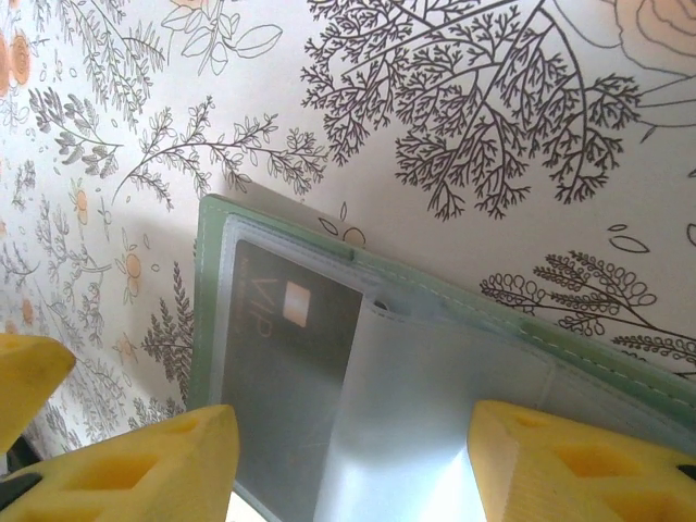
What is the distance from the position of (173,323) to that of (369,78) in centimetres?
12.7

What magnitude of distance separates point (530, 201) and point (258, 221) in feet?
0.237

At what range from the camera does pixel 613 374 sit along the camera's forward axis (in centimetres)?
7.7

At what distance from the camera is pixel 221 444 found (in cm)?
8.3

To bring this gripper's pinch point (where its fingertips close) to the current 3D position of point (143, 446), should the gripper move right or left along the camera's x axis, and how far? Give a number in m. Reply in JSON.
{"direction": "left", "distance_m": 0.037}

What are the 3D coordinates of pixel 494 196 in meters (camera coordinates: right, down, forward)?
(0.030, -0.014, 0.089)

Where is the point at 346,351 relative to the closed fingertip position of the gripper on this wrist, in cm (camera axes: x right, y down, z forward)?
(-0.2, -1.3, 1.4)

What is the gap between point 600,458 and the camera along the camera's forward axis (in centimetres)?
7.1

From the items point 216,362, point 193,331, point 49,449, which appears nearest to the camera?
point 216,362

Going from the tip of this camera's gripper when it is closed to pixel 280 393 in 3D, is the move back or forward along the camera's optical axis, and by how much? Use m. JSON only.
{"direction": "forward", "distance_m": 0.032}

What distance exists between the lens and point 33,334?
29.2 centimetres

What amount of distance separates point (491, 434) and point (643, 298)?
3.8cm

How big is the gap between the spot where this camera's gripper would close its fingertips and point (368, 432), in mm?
9

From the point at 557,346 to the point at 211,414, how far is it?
6.9 cm

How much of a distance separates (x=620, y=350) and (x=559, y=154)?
0.039 m

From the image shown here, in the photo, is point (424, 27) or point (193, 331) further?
point (193, 331)

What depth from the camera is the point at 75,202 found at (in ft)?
0.725

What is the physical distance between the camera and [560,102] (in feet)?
0.261

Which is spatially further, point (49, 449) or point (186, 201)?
point (49, 449)

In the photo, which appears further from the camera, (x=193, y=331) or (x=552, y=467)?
(x=193, y=331)

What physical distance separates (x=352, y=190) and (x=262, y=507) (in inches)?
4.27

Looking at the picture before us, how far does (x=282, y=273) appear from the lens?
117mm

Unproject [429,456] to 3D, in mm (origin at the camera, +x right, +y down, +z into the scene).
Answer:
(18, 46, 99)

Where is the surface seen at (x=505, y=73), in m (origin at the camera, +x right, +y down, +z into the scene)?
(0.031, -0.038, 0.085)

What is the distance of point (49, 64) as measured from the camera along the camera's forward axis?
219 millimetres

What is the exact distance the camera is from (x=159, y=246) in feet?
0.571

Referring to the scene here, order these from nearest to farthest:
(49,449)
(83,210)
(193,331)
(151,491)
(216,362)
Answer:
1. (151,491)
2. (216,362)
3. (193,331)
4. (83,210)
5. (49,449)
